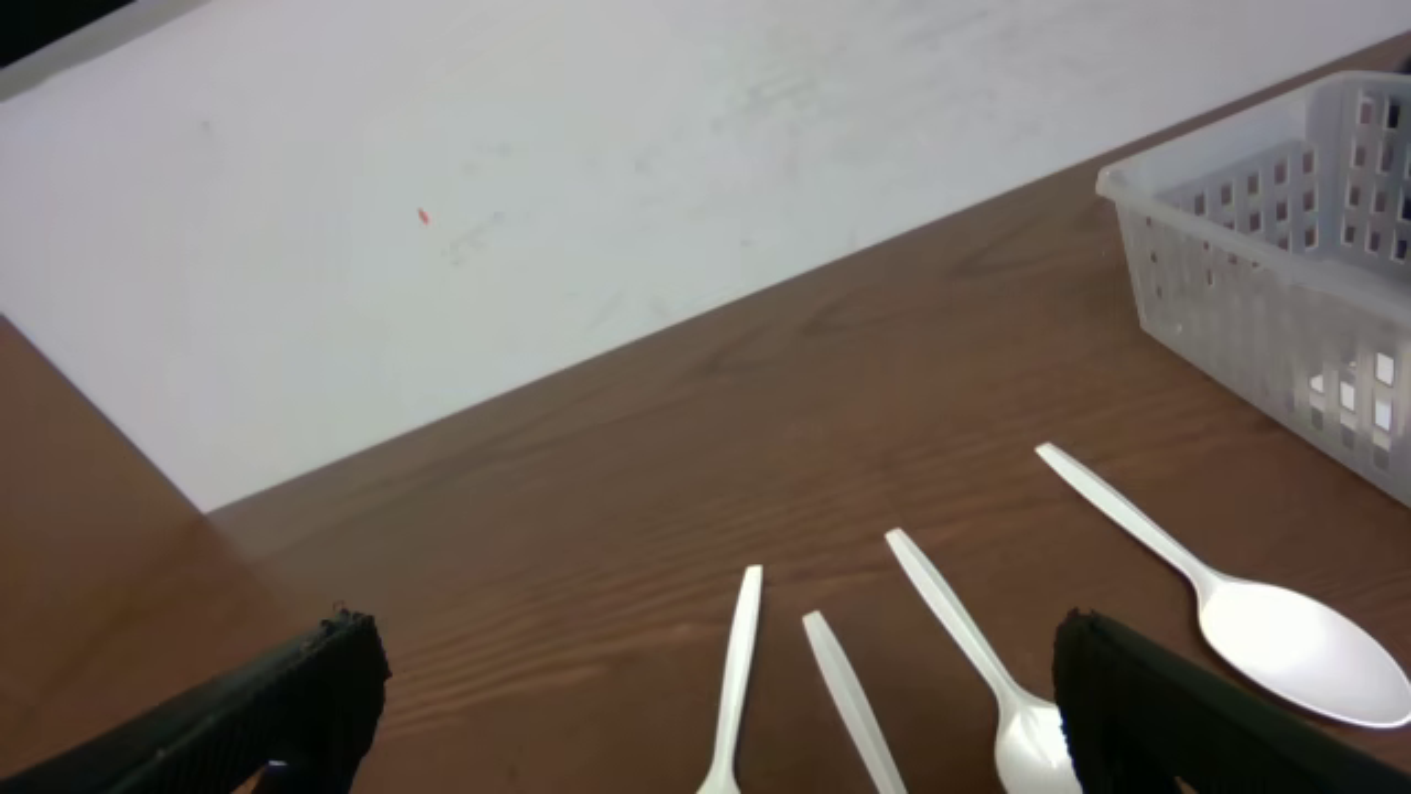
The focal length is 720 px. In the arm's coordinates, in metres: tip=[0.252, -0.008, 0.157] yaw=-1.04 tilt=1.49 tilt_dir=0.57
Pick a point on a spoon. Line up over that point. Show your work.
Spoon: at (1286, 640)
Going straight down, the gripper lands: below the picture
Offset right in the picture ≈ 0.132 m
Offset up in the picture ≈ 0.087 m
Picture right, in the arm's axes = (cos(yaw), sin(yaw)) = (cos(-1.04), sin(-1.04)) = (0.506, -0.862)
Picture up, in the arm's axes = (-sin(yaw), cos(yaw)) = (0.862, 0.506)
Move = offset right * picture right + offset up * picture up = 0.132 * (0.506, -0.862) + 0.087 * (0.862, 0.506) = (0.142, -0.070) m
Goal = tip + move = (0.252, -0.008) + (0.142, -0.070) = (0.394, -0.078) m
Distance to move = sqrt(0.142^2 + (-0.070)^2) = 0.158 m
Already lined up (within 0.02 m)? 0.158 >= 0.02, so no
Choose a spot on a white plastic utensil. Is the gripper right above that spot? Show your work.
White plastic utensil: at (845, 687)
Going straight down, the gripper lands: below the picture
Offset right in the picture ≈ -0.008 m
Offset up in the picture ≈ 0.114 m
Picture right, in the arm's axes = (cos(yaw), sin(yaw)) = (cos(-1.04), sin(-1.04)) = (0.506, -0.862)
Picture up, in the arm's axes = (-sin(yaw), cos(yaw)) = (0.862, 0.506)
Move = offset right * picture right + offset up * picture up = -0.008 * (0.506, -0.862) + 0.114 * (0.862, 0.506) = (0.094, 0.065) m
Goal = tip + move = (0.252, -0.008) + (0.094, 0.065) = (0.346, 0.057) m
Distance to move = sqrt(0.094^2 + 0.065^2) = 0.114 m
Lined up (within 0.02 m)? 0.114 >= 0.02, so no
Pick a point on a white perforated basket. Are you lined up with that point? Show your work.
White perforated basket: at (1262, 201)
Going straight down, the gripper lands: below the picture
Offset right in the picture ≈ 0.248 m
Offset up in the picture ≈ 0.289 m
Picture right, in the arm's axes = (cos(yaw), sin(yaw)) = (cos(-1.04), sin(-1.04)) = (0.506, -0.862)
Picture up, in the arm's axes = (-sin(yaw), cos(yaw)) = (0.862, 0.506)
Move = offset right * picture right + offset up * picture up = 0.248 * (0.506, -0.862) + 0.289 * (0.862, 0.506) = (0.375, -0.068) m
Goal = tip + move = (0.252, -0.008) + (0.375, -0.068) = (0.627, -0.076) m
Distance to move = sqrt(0.375^2 + (-0.068)^2) = 0.381 m
Lined up (within 0.02 m)? 0.381 >= 0.02, so no
